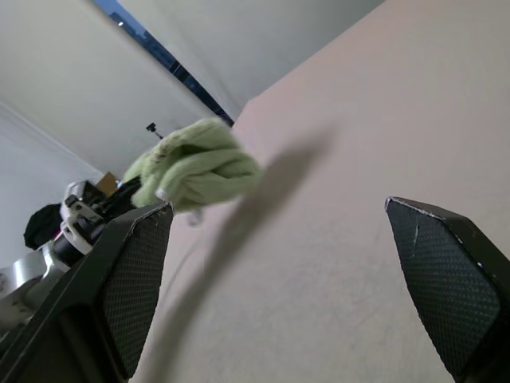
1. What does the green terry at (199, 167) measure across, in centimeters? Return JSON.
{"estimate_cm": 8.7}
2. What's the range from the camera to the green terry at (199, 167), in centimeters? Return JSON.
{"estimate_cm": 33.4}
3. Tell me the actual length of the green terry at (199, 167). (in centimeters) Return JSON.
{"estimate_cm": 12.7}
